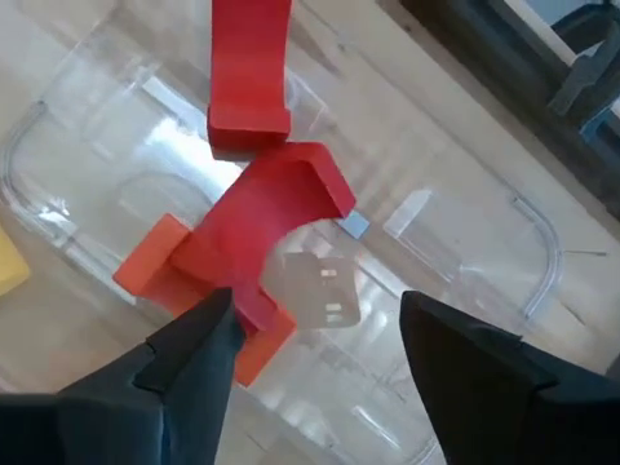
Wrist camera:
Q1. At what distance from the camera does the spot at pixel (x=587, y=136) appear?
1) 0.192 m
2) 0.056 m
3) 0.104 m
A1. 1

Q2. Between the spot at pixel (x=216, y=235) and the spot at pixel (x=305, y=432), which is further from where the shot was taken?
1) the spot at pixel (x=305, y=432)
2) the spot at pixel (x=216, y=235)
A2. 1

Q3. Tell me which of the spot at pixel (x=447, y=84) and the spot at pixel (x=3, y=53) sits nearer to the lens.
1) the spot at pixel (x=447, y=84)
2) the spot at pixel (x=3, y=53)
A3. 2

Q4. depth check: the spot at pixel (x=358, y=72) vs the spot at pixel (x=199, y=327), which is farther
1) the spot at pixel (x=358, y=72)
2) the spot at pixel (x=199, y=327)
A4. 1

